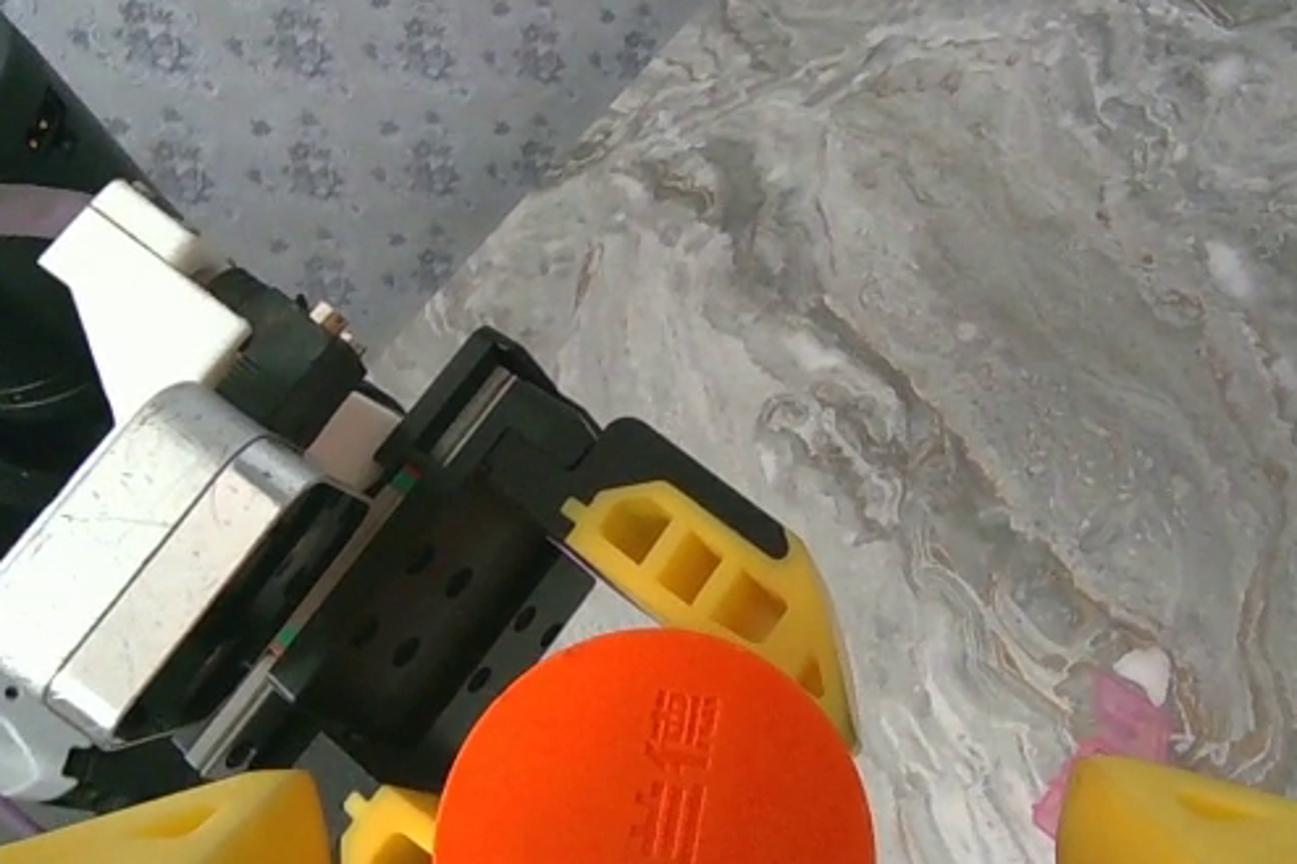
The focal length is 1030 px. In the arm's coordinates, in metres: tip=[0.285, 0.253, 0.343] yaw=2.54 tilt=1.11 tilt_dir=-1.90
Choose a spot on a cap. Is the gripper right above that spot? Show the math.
Cap: at (652, 844)
Spot straight below the gripper: (799, 858)
Gap right in the picture ≈ -0.015 m
Gap up in the picture ≈ 0.002 m
Picture right, in the arm's axes = (cos(yaw), sin(yaw)) = (cos(2.54), sin(2.54)) = (-0.824, 0.566)
Picture up, in the arm's axes = (-sin(yaw), cos(yaw)) = (-0.566, -0.824)
Move = gap right × picture right + gap up × picture up = -0.015 × (-0.824, 0.566) + 0.002 × (-0.566, -0.824) = (0.011, -0.010) m
New position = tip + move = (0.285, 0.253) + (0.011, -0.010) = (0.296, 0.243) m
Length of the move = √(0.011² + (-0.010)²) = 0.015 m
Lined up (within 0.02 m)? 0.015 < 0.02, so yes
